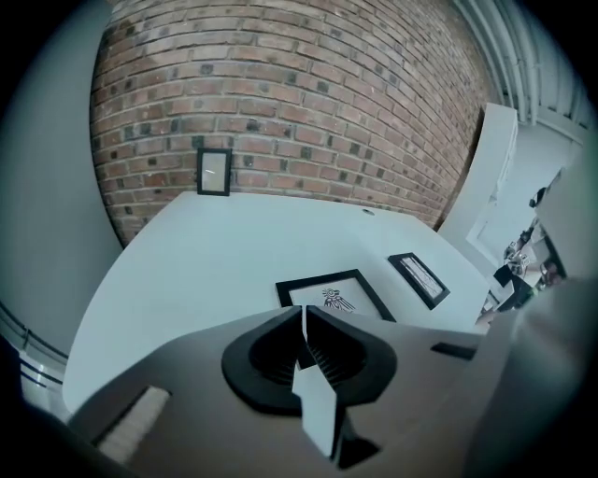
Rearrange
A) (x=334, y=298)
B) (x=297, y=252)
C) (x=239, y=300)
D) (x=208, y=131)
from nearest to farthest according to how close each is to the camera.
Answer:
(x=239, y=300) → (x=334, y=298) → (x=297, y=252) → (x=208, y=131)

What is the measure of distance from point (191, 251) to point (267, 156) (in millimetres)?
383

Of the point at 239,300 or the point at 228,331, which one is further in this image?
the point at 239,300

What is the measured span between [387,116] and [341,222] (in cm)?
51.2

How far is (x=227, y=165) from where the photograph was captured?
1.282ft

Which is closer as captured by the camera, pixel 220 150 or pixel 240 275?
pixel 240 275

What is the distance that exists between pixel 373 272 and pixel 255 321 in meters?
0.268

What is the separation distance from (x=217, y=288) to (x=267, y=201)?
1.126ft

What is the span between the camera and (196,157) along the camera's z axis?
1.200ft

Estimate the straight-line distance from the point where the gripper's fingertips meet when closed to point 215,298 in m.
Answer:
0.142

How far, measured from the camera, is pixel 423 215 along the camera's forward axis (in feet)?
2.914

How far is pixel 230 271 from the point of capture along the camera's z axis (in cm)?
21.0

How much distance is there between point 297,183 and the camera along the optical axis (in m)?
0.525

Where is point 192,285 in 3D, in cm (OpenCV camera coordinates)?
(-15.9, 7.1, 17.2)

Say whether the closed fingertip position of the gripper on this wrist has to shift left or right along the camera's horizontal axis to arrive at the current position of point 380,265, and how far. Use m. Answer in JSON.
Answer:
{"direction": "right", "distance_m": 0.175}

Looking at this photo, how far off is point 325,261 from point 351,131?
505 mm

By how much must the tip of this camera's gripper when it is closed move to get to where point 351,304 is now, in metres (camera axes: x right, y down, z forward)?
(0.068, 0.049, 0.083)

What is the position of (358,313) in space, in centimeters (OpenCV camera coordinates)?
(8.3, 11.1, 18.3)

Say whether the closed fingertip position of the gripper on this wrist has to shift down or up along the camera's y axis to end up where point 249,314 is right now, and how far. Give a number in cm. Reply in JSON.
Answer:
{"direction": "down", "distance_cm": 4.6}

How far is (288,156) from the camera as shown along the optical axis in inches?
17.92

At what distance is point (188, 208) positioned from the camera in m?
0.332

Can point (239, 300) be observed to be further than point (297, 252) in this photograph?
No

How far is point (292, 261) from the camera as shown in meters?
0.256

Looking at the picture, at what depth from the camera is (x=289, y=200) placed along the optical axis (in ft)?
1.659

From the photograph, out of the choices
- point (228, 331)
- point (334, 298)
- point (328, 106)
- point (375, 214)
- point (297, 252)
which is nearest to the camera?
point (228, 331)

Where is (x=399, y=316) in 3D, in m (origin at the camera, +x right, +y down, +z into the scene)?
(0.167, 0.137, 0.193)

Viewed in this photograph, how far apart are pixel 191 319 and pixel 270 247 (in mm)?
180
